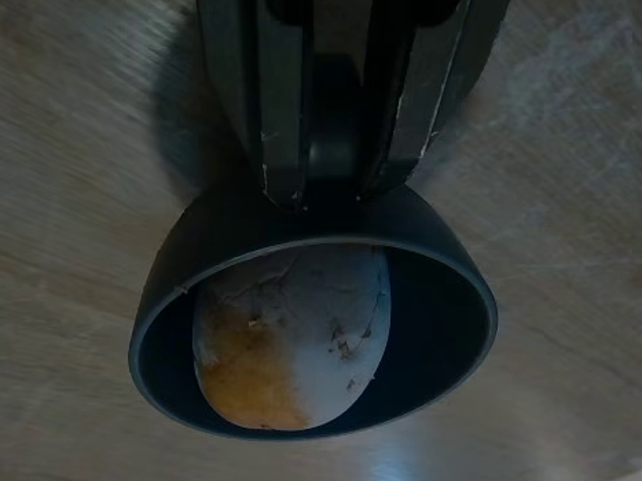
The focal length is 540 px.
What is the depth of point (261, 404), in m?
0.138
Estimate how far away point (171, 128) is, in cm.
15.1
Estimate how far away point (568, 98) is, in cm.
15.1
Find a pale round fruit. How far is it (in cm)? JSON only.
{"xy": [290, 325], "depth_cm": 12.7}
